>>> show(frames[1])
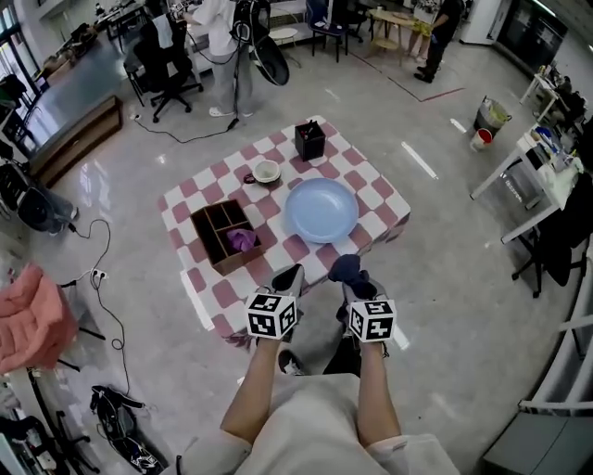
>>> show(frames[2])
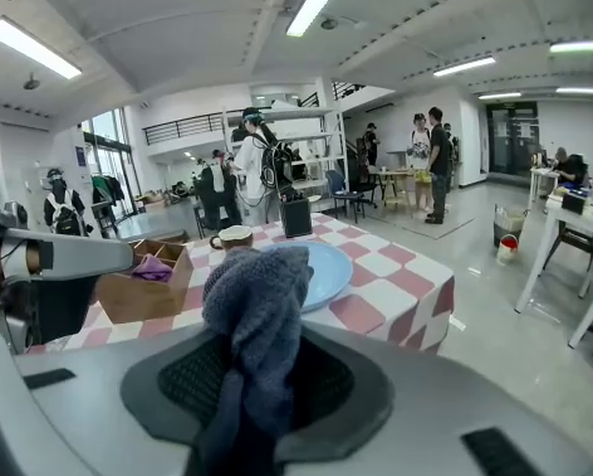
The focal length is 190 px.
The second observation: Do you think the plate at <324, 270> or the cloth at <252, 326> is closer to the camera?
cloth

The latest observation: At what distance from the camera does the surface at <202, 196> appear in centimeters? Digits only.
200.1

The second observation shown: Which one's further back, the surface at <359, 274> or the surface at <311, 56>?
surface at <311, 56>

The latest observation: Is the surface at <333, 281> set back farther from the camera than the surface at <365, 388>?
Yep

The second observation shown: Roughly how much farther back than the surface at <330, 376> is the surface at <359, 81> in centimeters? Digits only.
328.8

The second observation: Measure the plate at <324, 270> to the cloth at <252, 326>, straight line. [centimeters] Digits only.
32.2

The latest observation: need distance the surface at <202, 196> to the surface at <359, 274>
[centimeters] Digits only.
208.9

